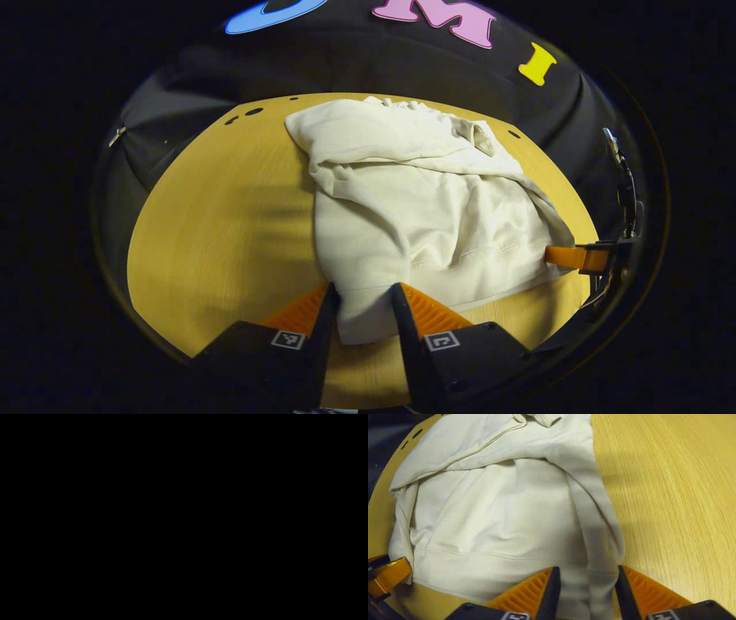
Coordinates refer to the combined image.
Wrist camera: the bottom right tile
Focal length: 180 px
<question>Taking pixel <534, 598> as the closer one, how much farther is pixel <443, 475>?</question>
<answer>0.144 m</answer>
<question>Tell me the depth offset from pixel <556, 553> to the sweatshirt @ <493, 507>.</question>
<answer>0.037 m</answer>
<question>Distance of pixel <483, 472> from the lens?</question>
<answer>0.220 m</answer>
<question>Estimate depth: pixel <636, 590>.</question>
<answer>0.099 m</answer>
